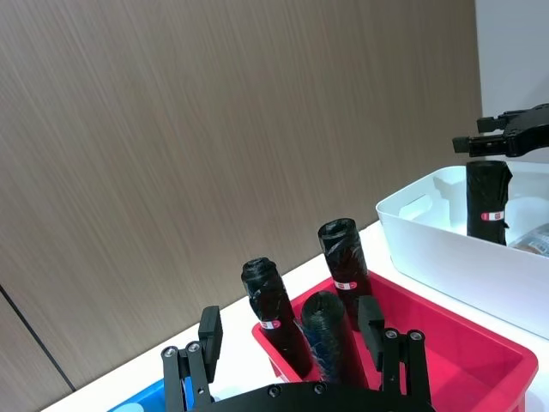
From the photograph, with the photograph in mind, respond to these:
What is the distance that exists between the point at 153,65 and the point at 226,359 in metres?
0.43

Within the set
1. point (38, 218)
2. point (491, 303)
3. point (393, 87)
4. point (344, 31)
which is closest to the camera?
point (491, 303)

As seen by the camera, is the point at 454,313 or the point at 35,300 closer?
the point at 454,313

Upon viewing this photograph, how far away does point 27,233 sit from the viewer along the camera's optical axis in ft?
1.46

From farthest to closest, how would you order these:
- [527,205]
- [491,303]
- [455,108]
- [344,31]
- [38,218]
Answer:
1. [455,108]
2. [344,31]
3. [527,205]
4. [38,218]
5. [491,303]

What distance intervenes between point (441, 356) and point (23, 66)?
60.5 cm

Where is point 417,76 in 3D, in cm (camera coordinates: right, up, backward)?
(29.4, 26.1, -70.1)

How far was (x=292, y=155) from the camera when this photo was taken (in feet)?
1.98

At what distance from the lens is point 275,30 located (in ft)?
1.80

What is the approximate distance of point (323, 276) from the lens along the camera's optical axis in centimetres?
60.2

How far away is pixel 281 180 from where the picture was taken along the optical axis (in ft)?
1.98

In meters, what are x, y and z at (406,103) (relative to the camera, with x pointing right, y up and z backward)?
(0.271, 0.205, -0.702)

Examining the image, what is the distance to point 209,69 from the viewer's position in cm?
51.3

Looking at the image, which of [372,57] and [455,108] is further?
[455,108]

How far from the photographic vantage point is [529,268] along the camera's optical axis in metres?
0.33

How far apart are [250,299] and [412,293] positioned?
189mm

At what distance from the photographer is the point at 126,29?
454 mm

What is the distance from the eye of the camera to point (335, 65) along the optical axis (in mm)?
611

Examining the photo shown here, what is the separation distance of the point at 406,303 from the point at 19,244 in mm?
500

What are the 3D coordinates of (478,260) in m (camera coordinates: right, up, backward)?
(0.233, -0.068, -0.387)

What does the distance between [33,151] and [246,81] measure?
314mm

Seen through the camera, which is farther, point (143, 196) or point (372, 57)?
point (372, 57)

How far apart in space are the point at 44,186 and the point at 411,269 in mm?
531
